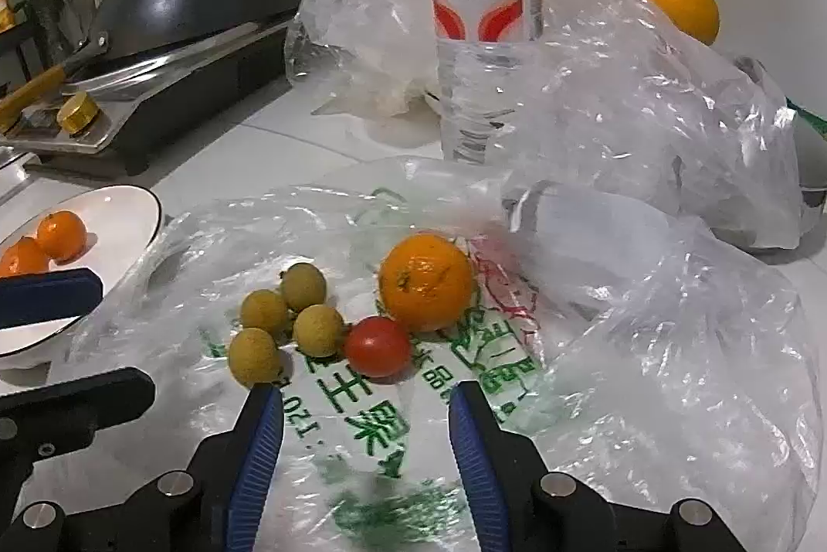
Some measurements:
Before the grasp: does the red tomato located at [378, 347] fit within a 1.6 cm grip aperture? True or false? -> false
What's the distance between the red tomato located at [378, 347] and the stove located at [192, 95] in cm? No need to be exact. -> The stove located at [192, 95] lies at a distance from the red tomato located at [378, 347] of about 36 cm.
Give me the direct distance from the white plate located at [126, 219] to the flat printed plastic bag located at [373, 436]. Give it in cm. No need to be exact. -> The distance from the white plate located at [126, 219] to the flat printed plastic bag located at [373, 436] is 25 cm.
Which lies at the greater depth: the flat printed plastic bag located at [373, 436] or the stove located at [192, 95]? -> Of the two, the flat printed plastic bag located at [373, 436] and the stove located at [192, 95], the farther is the stove.
